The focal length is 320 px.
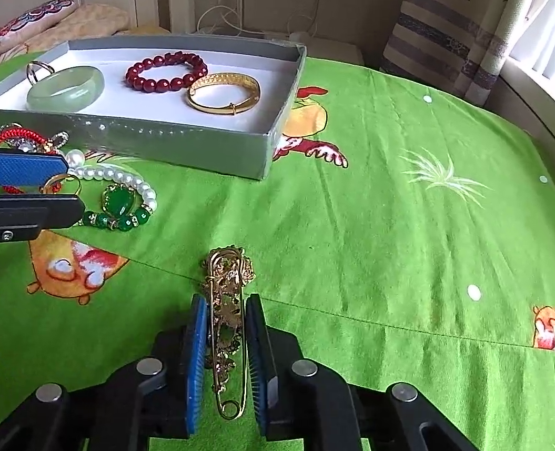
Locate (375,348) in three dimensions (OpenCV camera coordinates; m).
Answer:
(0.043, 0.051, 0.127)

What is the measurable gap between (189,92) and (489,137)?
0.296 meters

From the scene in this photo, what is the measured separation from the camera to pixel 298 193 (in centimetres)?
18.4

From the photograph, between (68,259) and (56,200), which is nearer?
(56,200)

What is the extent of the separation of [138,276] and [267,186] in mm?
88

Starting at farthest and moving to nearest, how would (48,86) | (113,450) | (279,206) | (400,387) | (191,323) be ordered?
(48,86), (279,206), (191,323), (400,387), (113,450)

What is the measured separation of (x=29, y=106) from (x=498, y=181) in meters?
0.409

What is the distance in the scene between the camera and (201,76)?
10.22 inches

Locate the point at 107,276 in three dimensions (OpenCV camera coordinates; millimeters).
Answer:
(-78, 24, 135)

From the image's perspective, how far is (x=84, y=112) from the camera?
224mm

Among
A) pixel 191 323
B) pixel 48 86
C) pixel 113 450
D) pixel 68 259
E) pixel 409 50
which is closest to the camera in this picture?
pixel 113 450

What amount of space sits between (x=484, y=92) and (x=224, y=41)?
40.1 cm

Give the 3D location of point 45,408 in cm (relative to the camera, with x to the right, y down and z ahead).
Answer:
(-4.8, 4.0, 4.8)

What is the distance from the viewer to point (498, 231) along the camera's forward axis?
0.185 metres

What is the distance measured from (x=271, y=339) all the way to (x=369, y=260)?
0.085 metres

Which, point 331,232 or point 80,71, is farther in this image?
point 80,71

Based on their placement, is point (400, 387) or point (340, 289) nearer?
point (400, 387)

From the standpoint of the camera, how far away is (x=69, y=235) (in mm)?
146

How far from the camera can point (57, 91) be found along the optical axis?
246 millimetres

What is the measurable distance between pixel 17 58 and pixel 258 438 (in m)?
0.586

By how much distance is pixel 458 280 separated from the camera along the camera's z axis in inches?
6.08

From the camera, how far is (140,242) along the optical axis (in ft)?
0.490

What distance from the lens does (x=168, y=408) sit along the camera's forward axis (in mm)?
61
